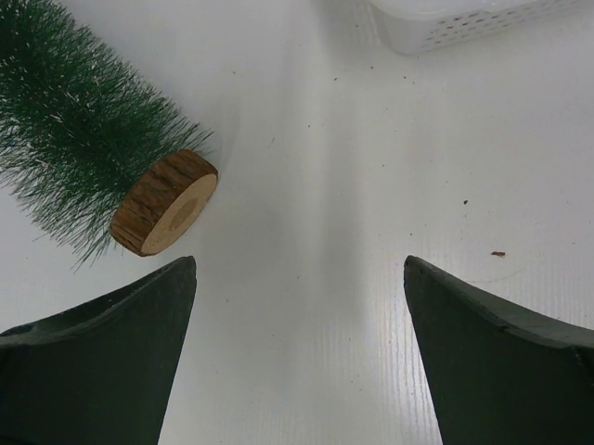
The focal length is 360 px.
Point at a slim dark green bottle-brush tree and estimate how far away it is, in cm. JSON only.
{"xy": [99, 153], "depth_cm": 27.9}
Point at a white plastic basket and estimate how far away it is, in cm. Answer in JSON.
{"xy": [419, 25], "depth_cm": 21.0}
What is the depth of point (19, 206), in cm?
32.7
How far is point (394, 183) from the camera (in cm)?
28.9
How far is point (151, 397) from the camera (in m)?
0.11
